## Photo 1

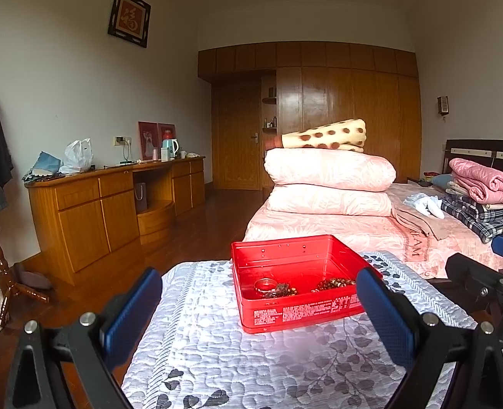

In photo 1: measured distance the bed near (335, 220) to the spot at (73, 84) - 2.27 m
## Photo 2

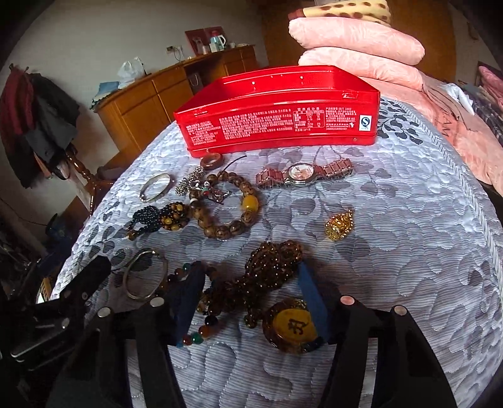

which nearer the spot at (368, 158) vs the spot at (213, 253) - the spot at (213, 253)
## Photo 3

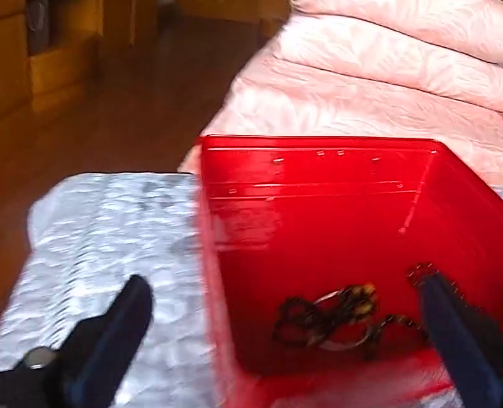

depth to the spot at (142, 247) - 0.31 m
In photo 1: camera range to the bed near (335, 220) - 1.07 m
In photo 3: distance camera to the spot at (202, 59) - 2.49 m
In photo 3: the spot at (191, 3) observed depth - 3.69 m
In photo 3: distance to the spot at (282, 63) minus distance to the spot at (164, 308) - 0.65 m
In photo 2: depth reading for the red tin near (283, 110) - 0.18 m
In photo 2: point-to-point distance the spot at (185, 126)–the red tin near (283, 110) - 0.12 m
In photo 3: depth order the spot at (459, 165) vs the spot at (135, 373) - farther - the spot at (459, 165)
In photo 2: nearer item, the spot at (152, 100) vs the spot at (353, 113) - the spot at (353, 113)
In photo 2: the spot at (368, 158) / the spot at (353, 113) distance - 0.05 m
